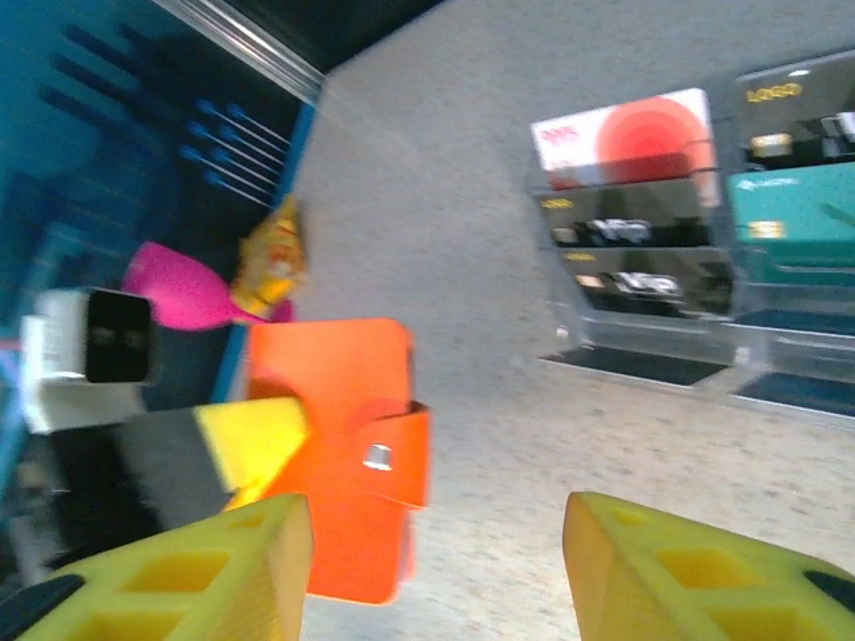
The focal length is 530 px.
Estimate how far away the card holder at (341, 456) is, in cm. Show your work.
True size ≈ 10.0 cm
Edge pixels: (334, 321), (348, 600)
Size in the image = √((348 - 334)² + (600 - 321)²) = 279 px
Depth = focal length · true size / size in the image = 530 · 10.0 / 279 = 19.0 cm
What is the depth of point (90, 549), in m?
0.18
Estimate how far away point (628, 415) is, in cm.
30.3
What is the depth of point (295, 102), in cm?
82.6
